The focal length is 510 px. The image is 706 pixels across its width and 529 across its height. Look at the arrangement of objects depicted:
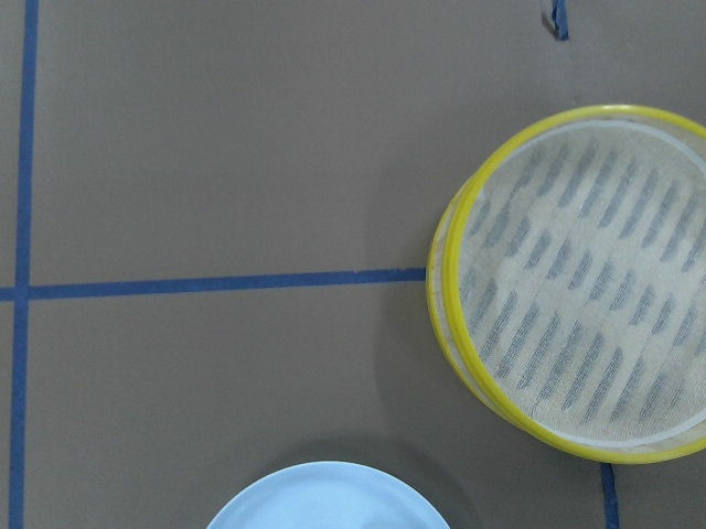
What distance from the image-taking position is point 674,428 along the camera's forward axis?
307 millimetres

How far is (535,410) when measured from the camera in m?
0.308

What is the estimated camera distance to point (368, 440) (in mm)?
312

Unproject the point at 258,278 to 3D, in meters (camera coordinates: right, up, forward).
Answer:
(-0.060, -0.007, 0.323)

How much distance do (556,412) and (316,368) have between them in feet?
0.484

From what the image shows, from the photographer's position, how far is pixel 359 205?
1.075 ft

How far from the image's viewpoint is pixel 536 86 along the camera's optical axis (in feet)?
1.143

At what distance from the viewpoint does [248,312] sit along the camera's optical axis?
0.319 metres

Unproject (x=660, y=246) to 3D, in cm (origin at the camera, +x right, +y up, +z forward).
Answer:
(19.8, 1.4, 33.0)

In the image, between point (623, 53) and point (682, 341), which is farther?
point (623, 53)

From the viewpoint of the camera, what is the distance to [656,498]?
31.7 centimetres

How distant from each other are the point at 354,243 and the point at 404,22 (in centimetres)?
15.4

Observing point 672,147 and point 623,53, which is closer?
point 672,147

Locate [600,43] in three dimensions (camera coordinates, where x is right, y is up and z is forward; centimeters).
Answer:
(17.0, 15.5, 35.2)

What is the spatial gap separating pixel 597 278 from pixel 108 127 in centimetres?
33.0

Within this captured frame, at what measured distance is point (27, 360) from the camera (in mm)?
316

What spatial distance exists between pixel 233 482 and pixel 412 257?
0.580ft

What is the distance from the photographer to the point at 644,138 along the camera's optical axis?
32.0 cm

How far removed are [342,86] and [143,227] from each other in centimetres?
15.7

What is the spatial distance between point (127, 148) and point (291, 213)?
11.6 centimetres
